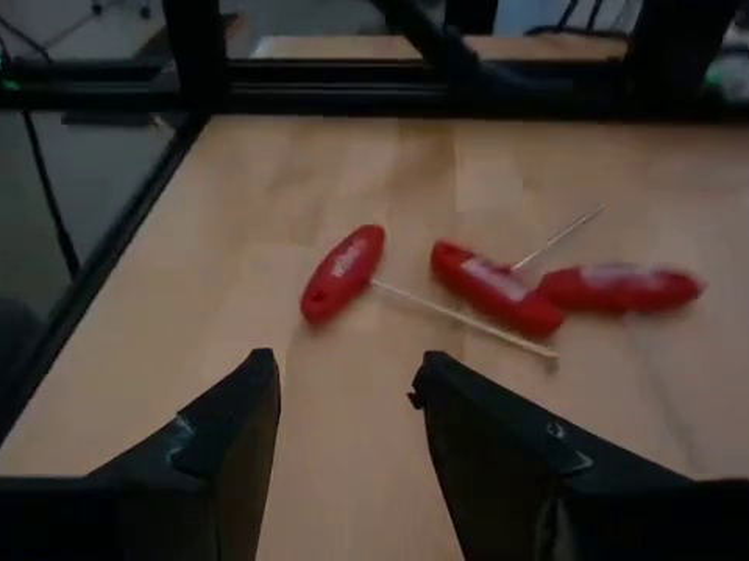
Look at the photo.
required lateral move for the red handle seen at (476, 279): right
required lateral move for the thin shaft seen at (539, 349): right
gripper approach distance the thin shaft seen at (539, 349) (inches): 4.8
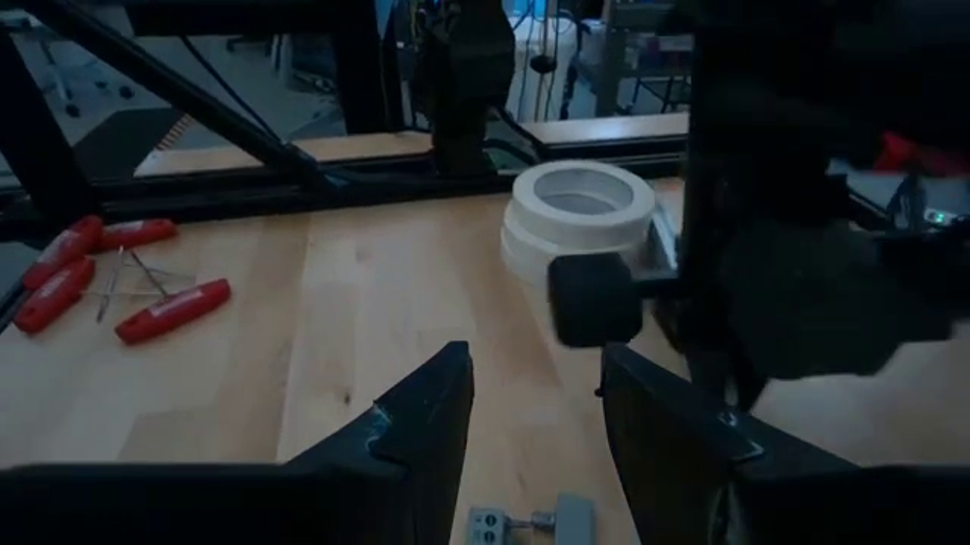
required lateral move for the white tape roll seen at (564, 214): right
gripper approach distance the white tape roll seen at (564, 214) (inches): 10.1
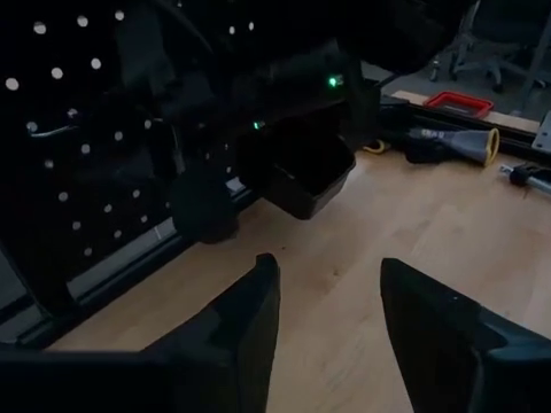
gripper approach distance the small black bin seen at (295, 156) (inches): 11.7
